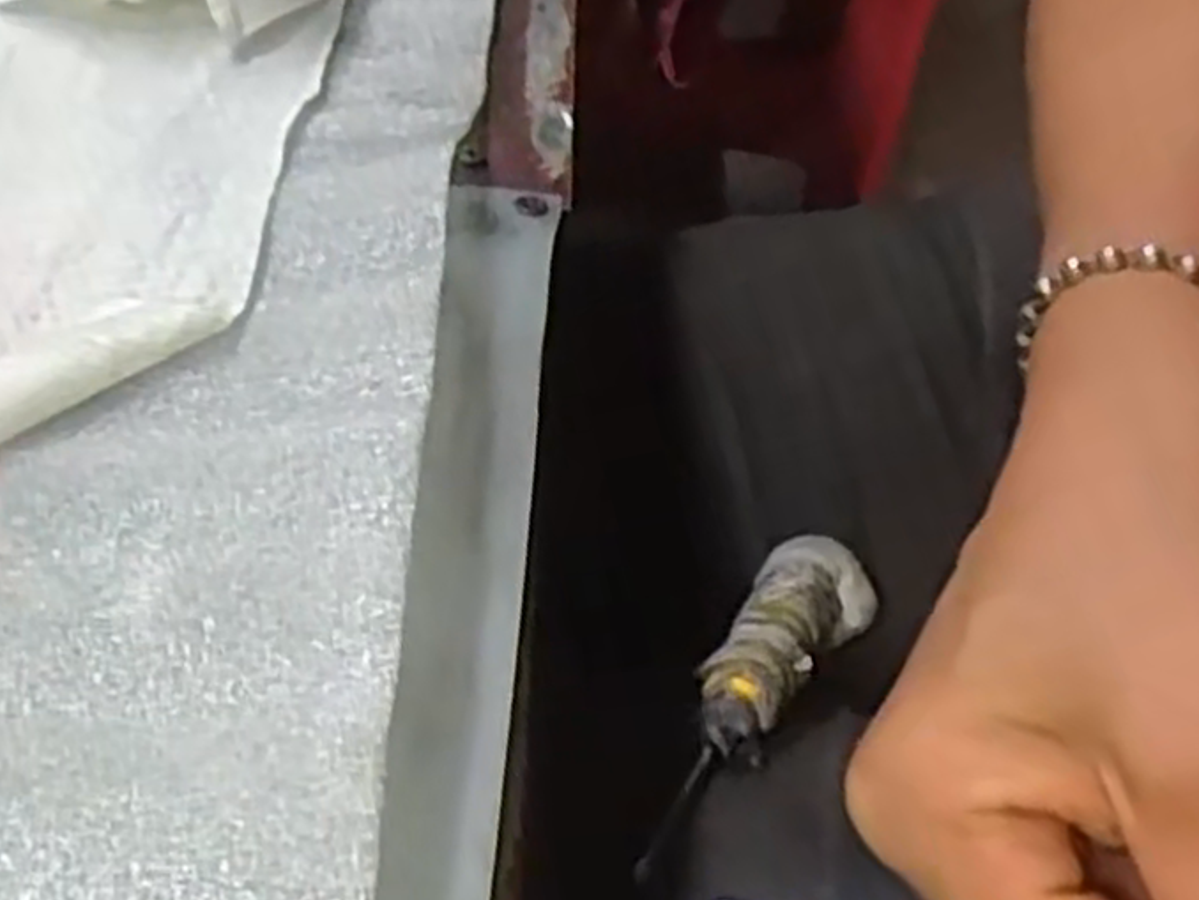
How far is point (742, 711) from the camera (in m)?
0.298
